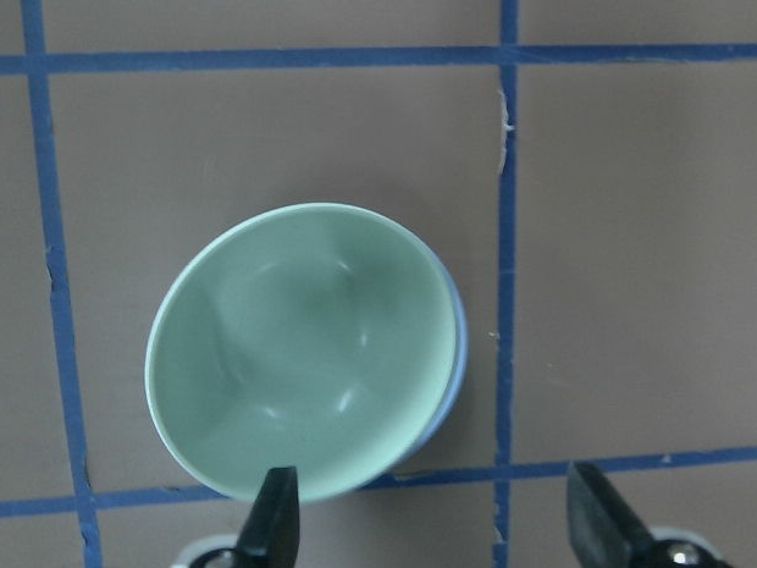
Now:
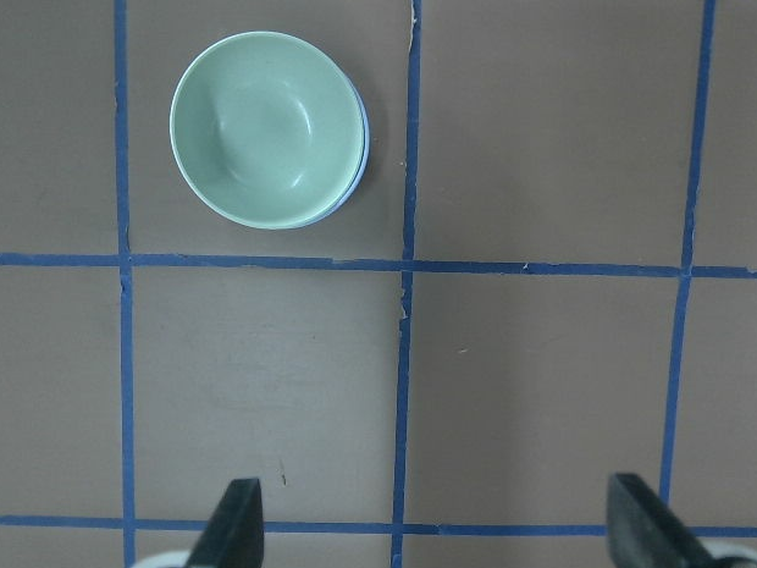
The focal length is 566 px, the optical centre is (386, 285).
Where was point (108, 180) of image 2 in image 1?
[47, 390]
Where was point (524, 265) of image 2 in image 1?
[664, 457]
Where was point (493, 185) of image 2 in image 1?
[621, 354]
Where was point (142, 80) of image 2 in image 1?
[87, 237]
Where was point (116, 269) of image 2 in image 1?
[73, 516]
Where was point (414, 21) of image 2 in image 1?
[508, 129]
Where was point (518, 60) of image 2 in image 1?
[655, 177]
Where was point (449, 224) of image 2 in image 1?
[561, 412]
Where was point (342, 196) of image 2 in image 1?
[428, 425]
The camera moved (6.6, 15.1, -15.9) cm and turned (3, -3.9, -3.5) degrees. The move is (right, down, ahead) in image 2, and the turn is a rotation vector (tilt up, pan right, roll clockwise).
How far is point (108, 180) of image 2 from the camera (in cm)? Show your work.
Same point in image 1: (47, 390)
Lens distortion: small
With the camera's turn undone = (47, 390) rotated by (-3, 3.9, 3.5) degrees = (88, 397)
Disparity in y = 397 - 180 = 217 px
Pixels from centre = 397 - 285 = 112 px
Depth = (focal length * move down - pixels from centre * move ahead) / disparity = (566 * 15.1 - 112 * (-15.9)) / 217 = (8546.6 - (-1780.8)) / 217 = 10327.4 / 217 = 47.6 cm
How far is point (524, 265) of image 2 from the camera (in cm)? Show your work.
Same point in image 1: (664, 457)
Lens distortion: small
With the camera's turn undone = (664, 457) rotated by (-3, 3.9, 3.5) degrees = (707, 516)
Disparity in y = 516 - 265 = 251 px
Pixels from centre = 516 - 285 = 231 px
Depth = (focal length * move down - pixels from centre * move ahead) / disparity = (566 * 15.1 - 231 * (-15.9)) / 251 = (8546.6 - (-3672.9)) / 251 = 12219.5 / 251 = 48.7 cm
